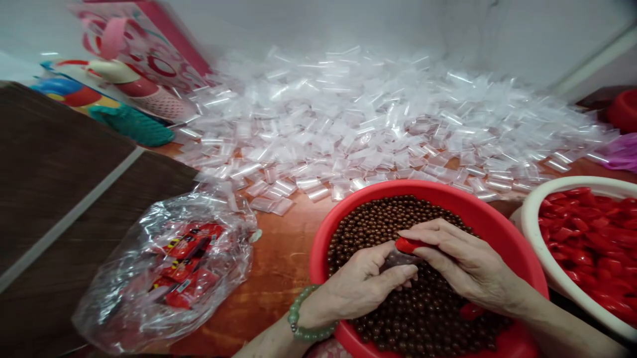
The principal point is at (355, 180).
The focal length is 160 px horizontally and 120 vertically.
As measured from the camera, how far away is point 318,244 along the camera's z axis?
0.804ft

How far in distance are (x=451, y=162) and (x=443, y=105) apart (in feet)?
0.737

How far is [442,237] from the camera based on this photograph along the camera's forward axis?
152 mm

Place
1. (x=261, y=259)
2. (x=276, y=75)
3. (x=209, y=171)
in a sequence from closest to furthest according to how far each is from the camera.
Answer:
1. (x=261, y=259)
2. (x=209, y=171)
3. (x=276, y=75)

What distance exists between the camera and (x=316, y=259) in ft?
0.767

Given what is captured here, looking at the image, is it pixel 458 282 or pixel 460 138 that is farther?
pixel 460 138

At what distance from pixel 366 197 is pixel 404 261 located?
0.144m

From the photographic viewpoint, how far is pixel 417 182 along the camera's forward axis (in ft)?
0.938

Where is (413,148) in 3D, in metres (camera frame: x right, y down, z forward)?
(0.169, -0.125, 0.468)

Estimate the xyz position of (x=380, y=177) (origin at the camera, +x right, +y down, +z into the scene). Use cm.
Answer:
(6.8, -1.3, 42.8)

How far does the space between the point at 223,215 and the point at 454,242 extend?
0.413m

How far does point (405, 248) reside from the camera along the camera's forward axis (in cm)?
17.4

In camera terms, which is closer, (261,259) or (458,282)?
(458,282)

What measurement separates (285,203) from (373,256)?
11.35 inches

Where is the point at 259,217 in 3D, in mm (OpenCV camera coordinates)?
(-228, 115, 382)

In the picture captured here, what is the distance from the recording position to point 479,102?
0.469 meters

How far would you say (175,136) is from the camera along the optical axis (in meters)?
0.512

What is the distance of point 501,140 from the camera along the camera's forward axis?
1.546 feet

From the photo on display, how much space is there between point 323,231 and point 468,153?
0.479m

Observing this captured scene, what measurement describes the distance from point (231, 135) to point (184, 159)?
0.151 m

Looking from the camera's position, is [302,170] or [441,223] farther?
[302,170]

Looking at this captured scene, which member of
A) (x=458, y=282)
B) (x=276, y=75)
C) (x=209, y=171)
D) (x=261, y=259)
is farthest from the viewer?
(x=276, y=75)

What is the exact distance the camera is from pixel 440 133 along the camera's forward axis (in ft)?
1.565
